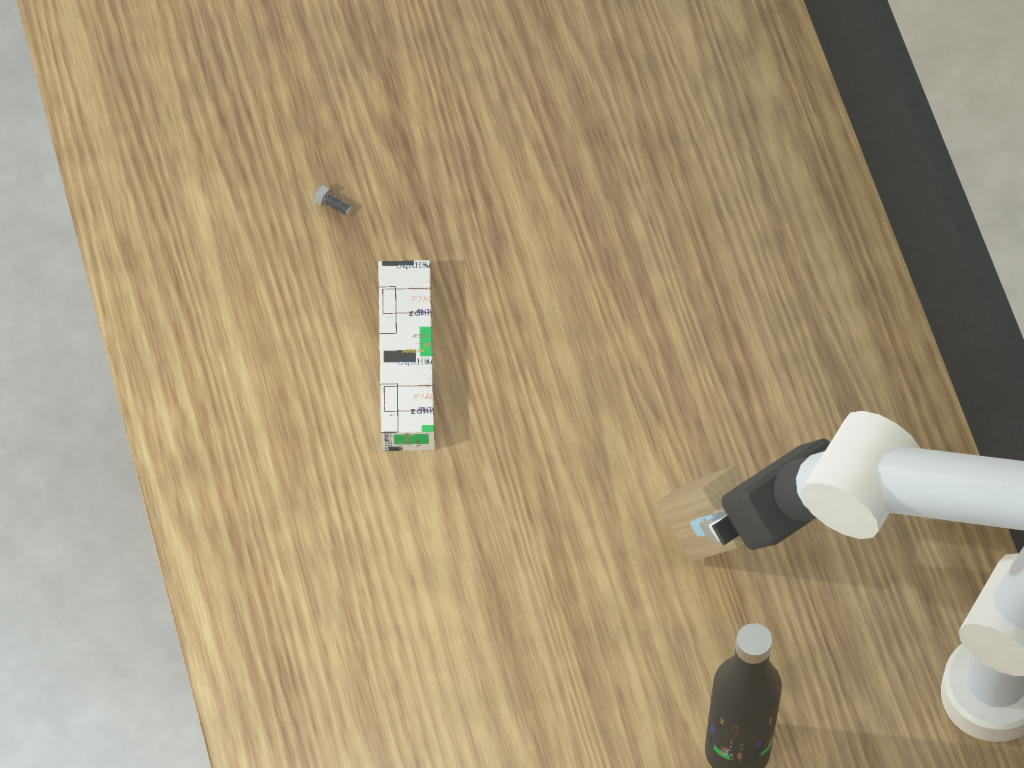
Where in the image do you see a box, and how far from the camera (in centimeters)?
[406, 356], 336.0 centimeters

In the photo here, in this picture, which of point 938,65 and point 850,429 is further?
point 938,65

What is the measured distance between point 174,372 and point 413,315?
23.6 cm

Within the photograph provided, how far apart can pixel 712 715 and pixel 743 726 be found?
3.9cm

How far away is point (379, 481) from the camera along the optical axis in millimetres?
3336

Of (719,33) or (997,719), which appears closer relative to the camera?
(997,719)

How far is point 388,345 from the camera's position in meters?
3.366

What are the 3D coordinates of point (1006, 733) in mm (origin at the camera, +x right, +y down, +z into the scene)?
(446, 315, 3188)

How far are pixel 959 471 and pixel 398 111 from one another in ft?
2.884

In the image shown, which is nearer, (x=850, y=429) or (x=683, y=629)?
(x=850, y=429)

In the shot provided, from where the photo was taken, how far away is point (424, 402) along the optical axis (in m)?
3.335

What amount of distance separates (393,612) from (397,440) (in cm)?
17.1

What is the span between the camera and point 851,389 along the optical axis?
3.388m

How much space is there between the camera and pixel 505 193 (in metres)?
3.496

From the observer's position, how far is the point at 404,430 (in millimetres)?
3320

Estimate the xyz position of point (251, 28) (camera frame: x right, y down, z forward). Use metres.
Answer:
(-0.265, -0.361, 3.592)

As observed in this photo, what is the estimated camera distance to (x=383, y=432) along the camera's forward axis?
332.0cm

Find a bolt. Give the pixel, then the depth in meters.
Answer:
[332,201], 3.474 meters

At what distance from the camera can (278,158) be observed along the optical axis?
3.514 meters
